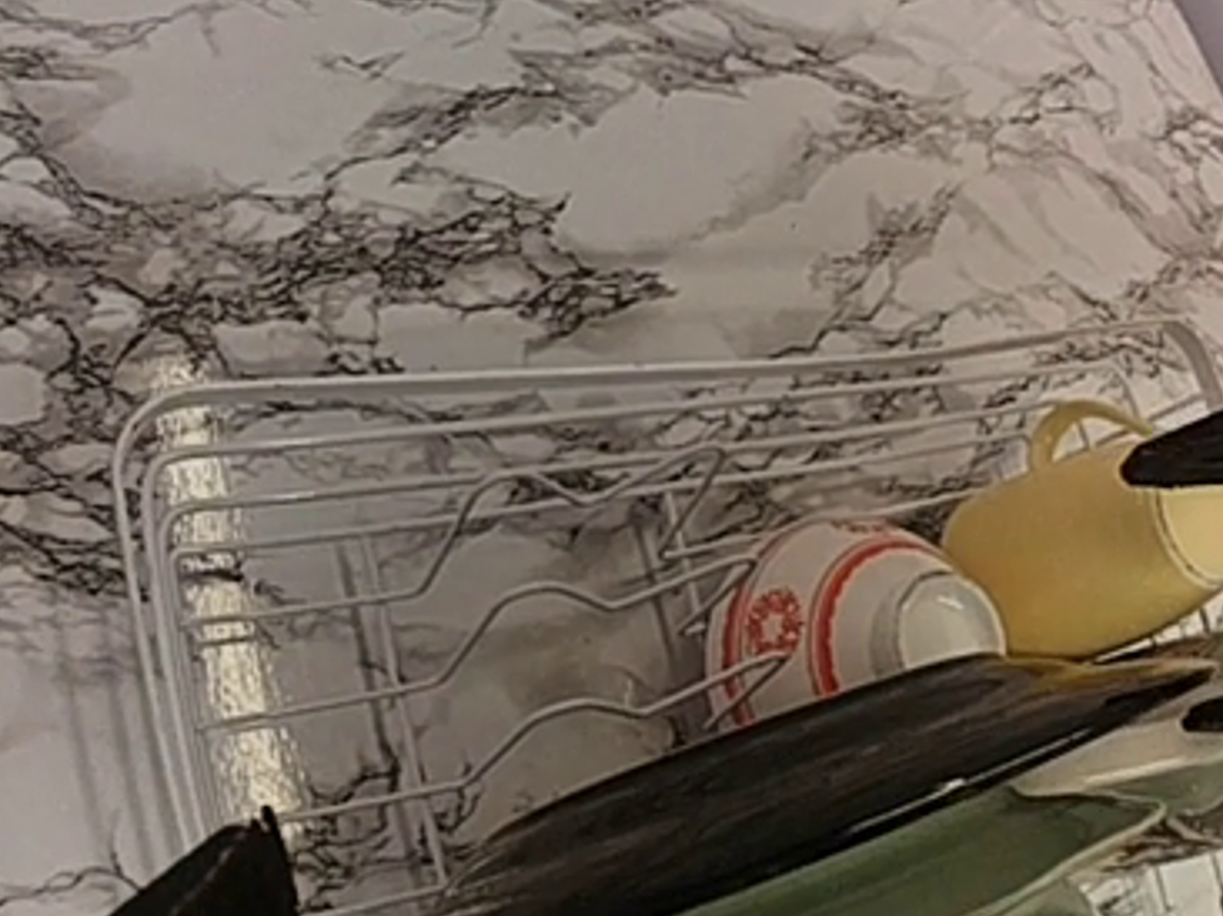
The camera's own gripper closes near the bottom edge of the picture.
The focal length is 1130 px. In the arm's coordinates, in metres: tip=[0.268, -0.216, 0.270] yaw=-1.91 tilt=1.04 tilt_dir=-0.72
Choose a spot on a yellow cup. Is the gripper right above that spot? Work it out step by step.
Yellow cup: pixel (1094, 559)
Spot straight below the gripper: (287, 859)
Offset right in the picture: about 0.242 m
Offset up in the picture: about 0.105 m
Picture right, in the arm's axes = (cos(yaw), sin(yaw)) = (cos(-1.91), sin(-1.91)) = (-0.333, -0.943)
Picture up, in the arm's axes = (-sin(yaw), cos(yaw)) = (0.943, -0.333)
Move = offset right * picture right + offset up * picture up = 0.242 * (-0.333, -0.943) + 0.105 * (0.943, -0.333) = (0.018, -0.263) m
Target = tip + move = (0.268, -0.216) + (0.018, -0.263) = (0.286, -0.479) m
Length of the move = sqrt(0.018^2 + (-0.263)^2) = 0.264 m
Lined up (within 0.02 m)? 0.264 >= 0.02, so no
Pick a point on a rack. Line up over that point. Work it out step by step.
Rack: pixel (426, 593)
Spot straight below the gripper: (287, 859)
Offset right in the picture: about 0.038 m
Offset up in the picture: about 0.091 m
Picture right, in the arm's axes = (cos(yaw), sin(yaw)) = (cos(-1.91), sin(-1.91)) = (-0.333, -0.943)
Picture up, in the arm's axes = (-sin(yaw), cos(yaw)) = (0.943, -0.333)
Move = offset right * picture right + offset up * picture up = 0.038 * (-0.333, -0.943) + 0.091 * (0.943, -0.333) = (0.073, -0.066) m
Target = tip + move = (0.268, -0.216) + (0.073, -0.066) = (0.341, -0.282) m
Length of the move = sqrt(0.073^2 + (-0.066)^2) = 0.098 m
Lined up before the move (within 0.02 m)? 0.098 >= 0.02, so no
